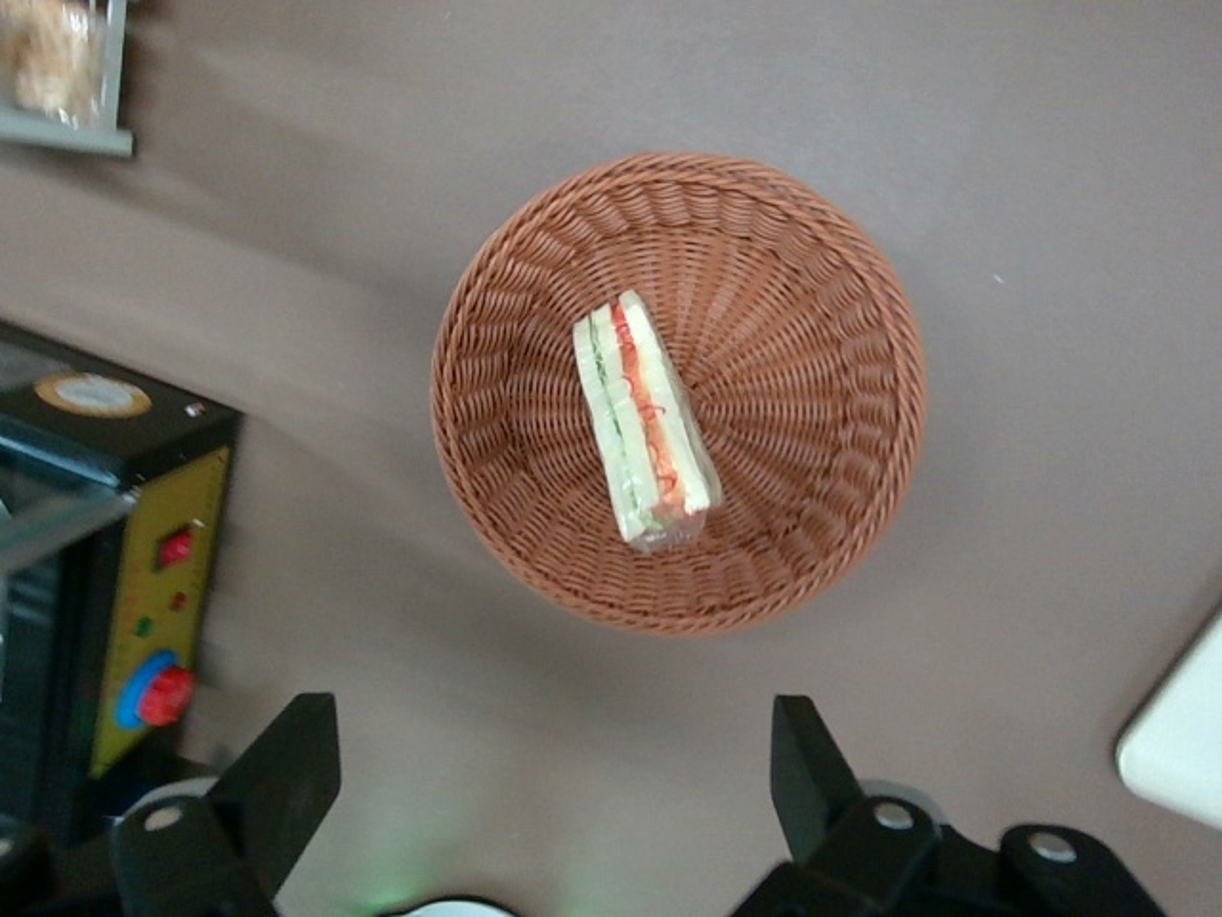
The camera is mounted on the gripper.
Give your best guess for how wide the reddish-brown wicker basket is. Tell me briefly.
The physical width of the reddish-brown wicker basket comes out to 0.292m.
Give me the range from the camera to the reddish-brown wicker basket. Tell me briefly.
In camera coordinates, the reddish-brown wicker basket has a depth of 0.460m.
